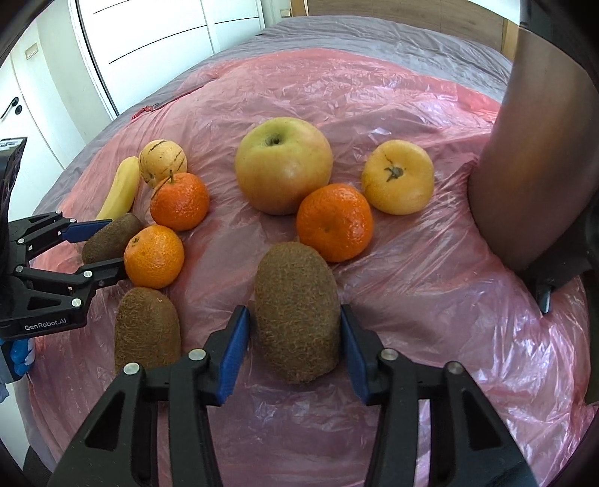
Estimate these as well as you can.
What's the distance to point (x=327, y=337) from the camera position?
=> around 95 mm
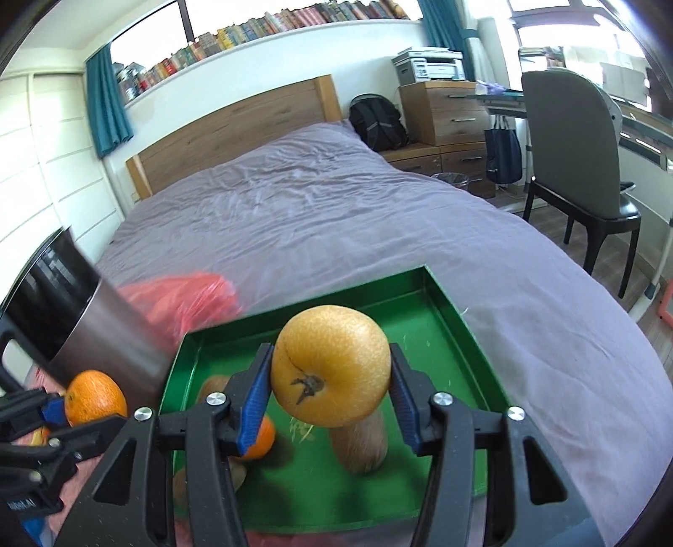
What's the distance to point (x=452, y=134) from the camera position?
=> around 1262 mm
